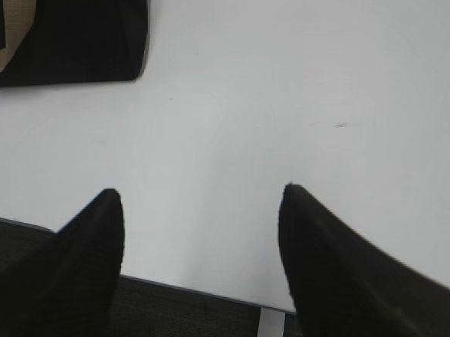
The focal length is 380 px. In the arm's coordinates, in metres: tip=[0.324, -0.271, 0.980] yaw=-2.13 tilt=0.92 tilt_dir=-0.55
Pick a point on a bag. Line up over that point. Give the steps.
Bag: pixel (73, 31)
Going straight down, the gripper lands at: (200, 292)
Error right in the image: about -0.119 m
Error up in the image: about 0.229 m
Image right, in the arm's axes = (cos(yaw), sin(yaw)) = (cos(-2.13), sin(-2.13)) = (-0.531, -0.848)
Image up, in the arm's axes = (-sin(yaw), cos(yaw)) = (0.848, -0.531)
Move = error right * image right + error up * image up = -0.119 * (-0.531, -0.848) + 0.229 * (0.848, -0.531) = (0.257, -0.021) m
Target = tip + move = (0.324, -0.271) + (0.257, -0.021) = (0.581, -0.292) m
Distance to move = sqrt(0.257^2 + (-0.021)^2) = 0.258 m
Lined up before moving (within 0.02 m)? 0.258 >= 0.02, so no
